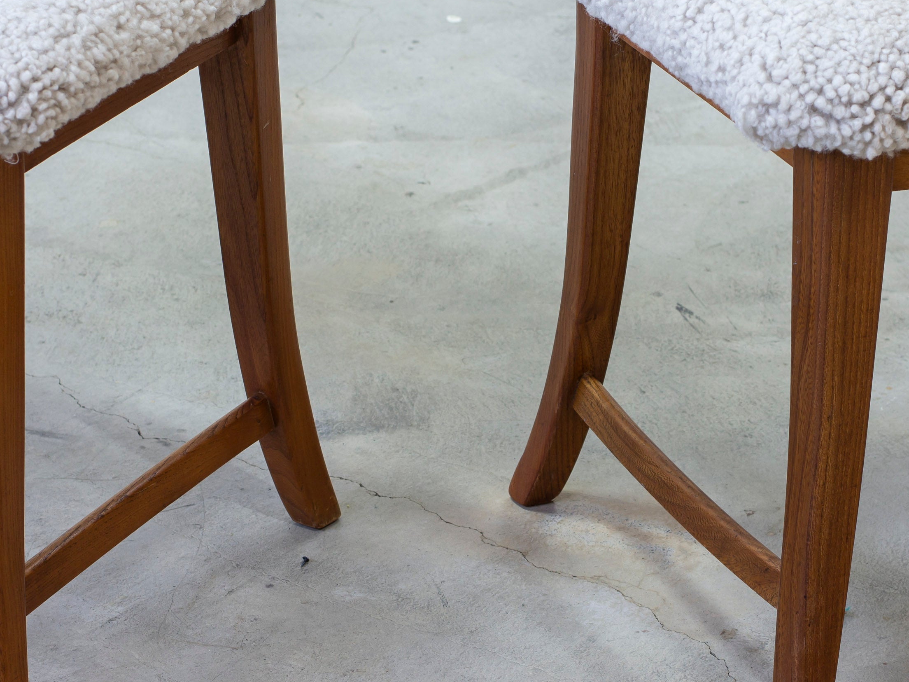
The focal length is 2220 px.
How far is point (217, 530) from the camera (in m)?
1.54
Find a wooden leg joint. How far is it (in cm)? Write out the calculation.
Location: (144, 500)
Edges: (24, 592), (267, 405)
Size in the image = √((267 - 24)² + (592 - 405)²) = 307 px
True size ≈ 19.2 cm
Distance = focal length × true size / size in the image = 2220 × 19.2 / 307 = 138.8 cm
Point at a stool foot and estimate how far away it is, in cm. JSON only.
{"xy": [826, 430], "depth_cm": 121.9}
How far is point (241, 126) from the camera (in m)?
1.37
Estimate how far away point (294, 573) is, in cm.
149.0
